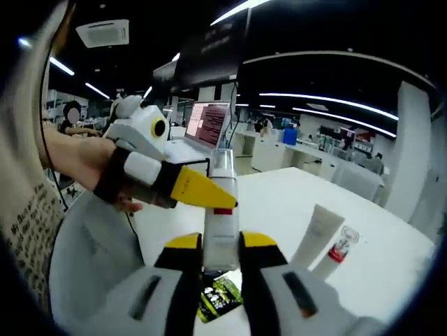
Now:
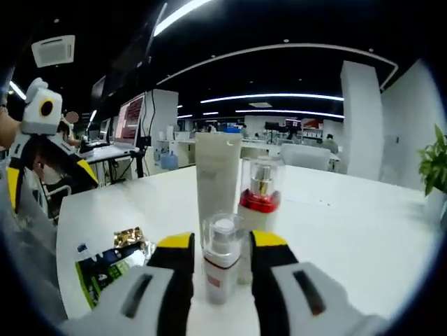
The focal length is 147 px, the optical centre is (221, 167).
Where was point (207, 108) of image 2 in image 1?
[264, 101]
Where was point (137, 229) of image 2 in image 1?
hidden
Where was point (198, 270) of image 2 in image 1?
hidden
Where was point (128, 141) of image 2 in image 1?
[206, 144]
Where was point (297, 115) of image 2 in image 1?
[351, 123]
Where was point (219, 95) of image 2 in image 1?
[278, 90]
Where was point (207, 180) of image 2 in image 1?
[314, 236]
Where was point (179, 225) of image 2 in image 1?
hidden
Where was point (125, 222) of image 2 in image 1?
hidden
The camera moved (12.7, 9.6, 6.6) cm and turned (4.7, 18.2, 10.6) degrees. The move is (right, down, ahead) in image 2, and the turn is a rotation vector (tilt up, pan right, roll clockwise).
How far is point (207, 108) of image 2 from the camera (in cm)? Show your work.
Same point in image 1: (264, 101)
Lens distortion: too large to triangulate
Estimated depth ≈ 527.3 cm
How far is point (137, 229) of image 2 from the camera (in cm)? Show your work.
Same point in image 1: hidden, so can't triangulate
Estimated depth ≈ 24.0 cm
